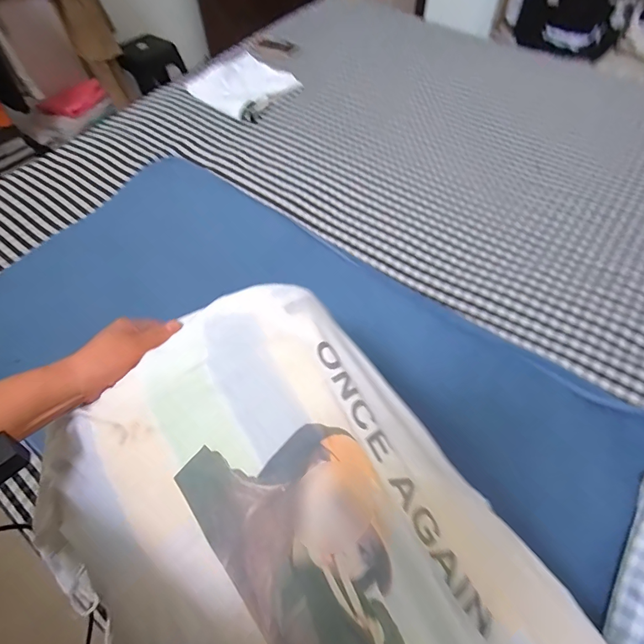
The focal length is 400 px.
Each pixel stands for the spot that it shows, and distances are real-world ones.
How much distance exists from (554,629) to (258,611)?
0.28m

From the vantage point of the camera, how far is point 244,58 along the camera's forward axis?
1353 mm

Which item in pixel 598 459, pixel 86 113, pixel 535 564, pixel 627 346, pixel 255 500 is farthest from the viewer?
pixel 86 113

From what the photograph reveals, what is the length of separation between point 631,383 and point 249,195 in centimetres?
86.6

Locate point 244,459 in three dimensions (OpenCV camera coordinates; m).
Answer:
(-0.069, 0.123, 0.358)

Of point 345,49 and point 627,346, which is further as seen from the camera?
point 345,49

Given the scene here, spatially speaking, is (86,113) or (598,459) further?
(86,113)

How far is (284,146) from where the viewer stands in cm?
110.5

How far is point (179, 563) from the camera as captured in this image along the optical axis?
0.34m

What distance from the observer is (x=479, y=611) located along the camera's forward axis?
33.4cm

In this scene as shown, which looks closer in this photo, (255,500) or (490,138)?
(255,500)

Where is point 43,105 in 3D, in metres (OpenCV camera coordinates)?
(-1.304, -1.012, 1.883)

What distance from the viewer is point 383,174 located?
1.03 m

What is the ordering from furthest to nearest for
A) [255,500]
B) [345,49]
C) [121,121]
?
[345,49], [121,121], [255,500]

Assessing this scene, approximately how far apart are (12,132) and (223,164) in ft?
4.17

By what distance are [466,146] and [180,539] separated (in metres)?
1.12

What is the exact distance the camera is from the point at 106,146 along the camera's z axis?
1.07 meters

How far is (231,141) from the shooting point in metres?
1.13

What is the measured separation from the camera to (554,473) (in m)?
0.66

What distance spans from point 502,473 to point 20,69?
7.439 ft

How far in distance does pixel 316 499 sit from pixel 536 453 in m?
0.49

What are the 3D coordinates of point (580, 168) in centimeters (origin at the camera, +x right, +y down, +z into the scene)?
(66.4, -39.3, 103.2)

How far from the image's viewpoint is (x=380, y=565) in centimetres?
33.8
